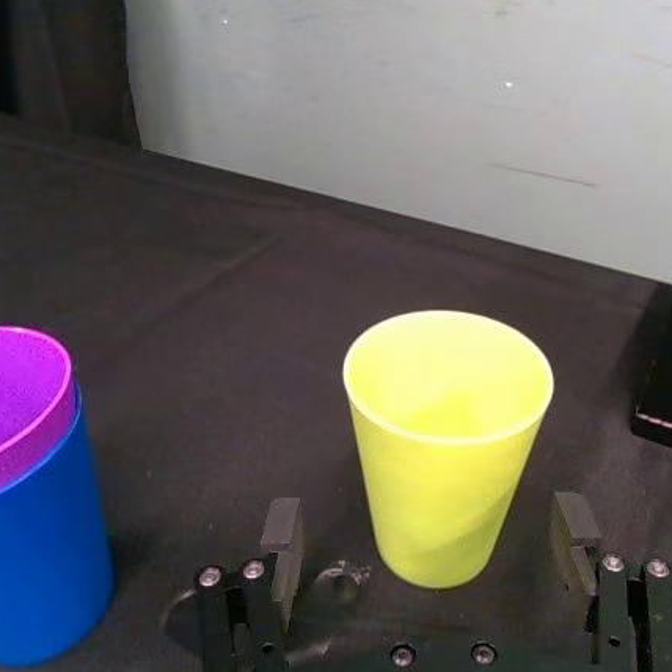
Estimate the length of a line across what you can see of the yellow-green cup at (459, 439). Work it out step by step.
Physical span ≈ 9.1 cm
Endpoints: (434, 311), (484, 565)
Span in pixels = √((484 - 434)² + (565 - 311)²) = 259 px
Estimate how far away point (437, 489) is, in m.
0.18
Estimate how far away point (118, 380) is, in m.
0.31
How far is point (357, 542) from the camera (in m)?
0.23
